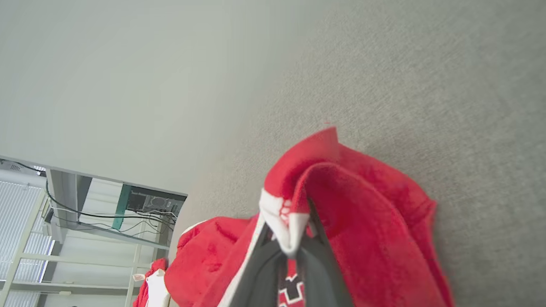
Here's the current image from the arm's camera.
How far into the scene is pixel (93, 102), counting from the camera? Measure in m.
It's 0.749 meters away.

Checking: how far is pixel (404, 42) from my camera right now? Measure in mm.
The depth is 158 millimeters.

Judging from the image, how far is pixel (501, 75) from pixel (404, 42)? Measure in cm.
Approximately 6.7 centimeters.

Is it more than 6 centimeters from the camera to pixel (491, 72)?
Yes.

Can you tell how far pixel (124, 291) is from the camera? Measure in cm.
The depth is 234.9 centimeters.

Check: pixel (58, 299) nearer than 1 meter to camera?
No.

